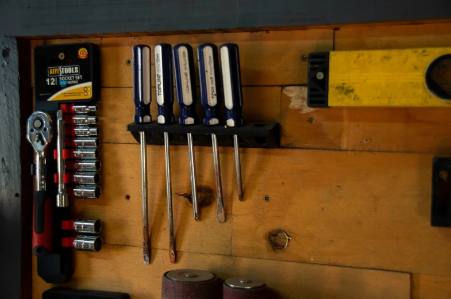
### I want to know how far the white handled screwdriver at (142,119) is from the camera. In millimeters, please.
Roughly 797 mm

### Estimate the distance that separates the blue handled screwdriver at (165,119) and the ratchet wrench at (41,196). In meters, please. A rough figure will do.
Roughly 0.19 m

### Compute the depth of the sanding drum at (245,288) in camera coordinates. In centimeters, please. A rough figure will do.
Roughly 75 cm

